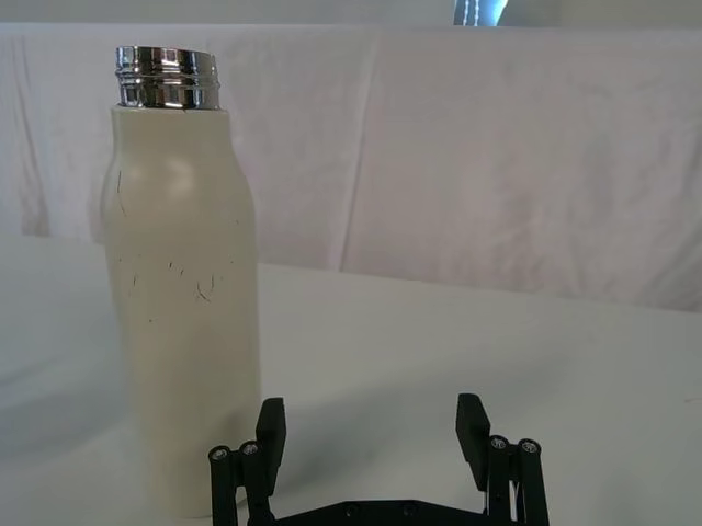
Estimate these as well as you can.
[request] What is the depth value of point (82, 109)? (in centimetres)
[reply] 64 cm
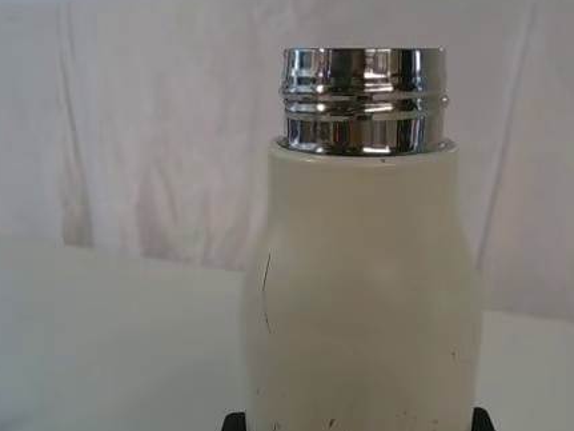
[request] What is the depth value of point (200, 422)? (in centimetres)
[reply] 34 cm
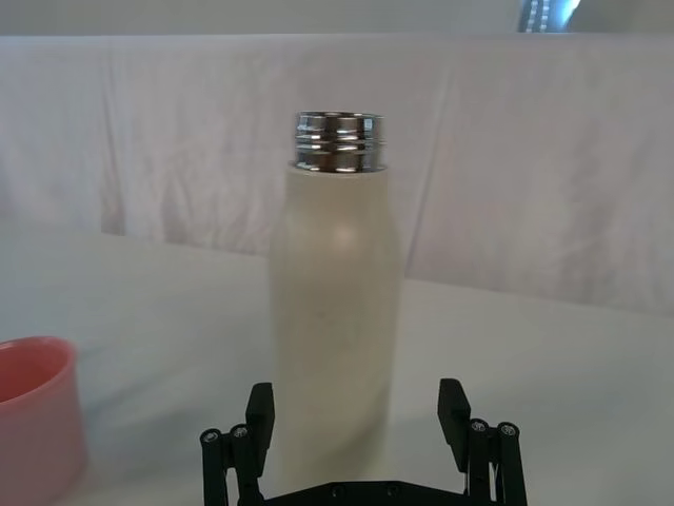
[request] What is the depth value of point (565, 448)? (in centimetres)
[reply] 30 cm
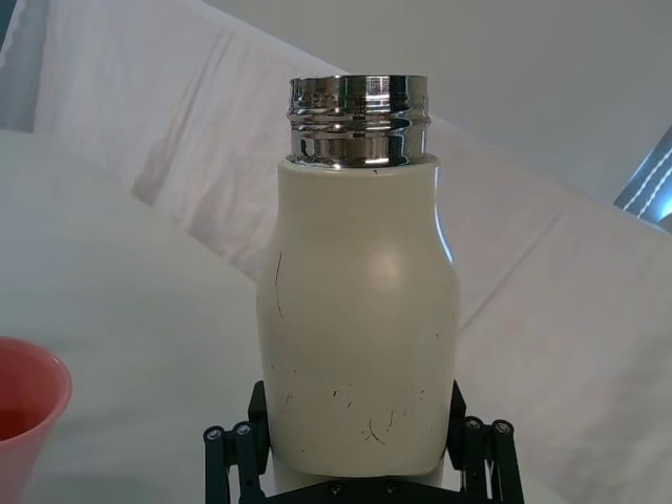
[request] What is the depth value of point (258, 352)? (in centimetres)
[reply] 44 cm
